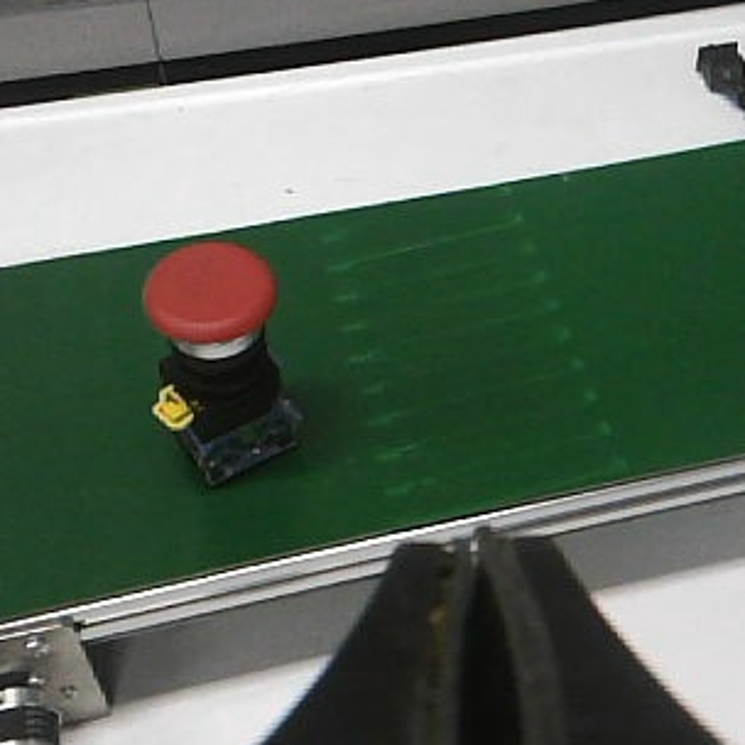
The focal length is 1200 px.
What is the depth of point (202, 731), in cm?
40.9
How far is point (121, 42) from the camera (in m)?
0.608
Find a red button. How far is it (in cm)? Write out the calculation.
Location: (211, 287)
Opposite edges: (145, 292), (275, 292)
Apparent span = 275 - 145 = 130 px
Actual span: about 3.6 cm
Distance from the camera = focal length * actual span / apparent span = 1200 * 3.6 / 130 = 33.2 cm
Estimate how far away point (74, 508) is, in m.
0.384
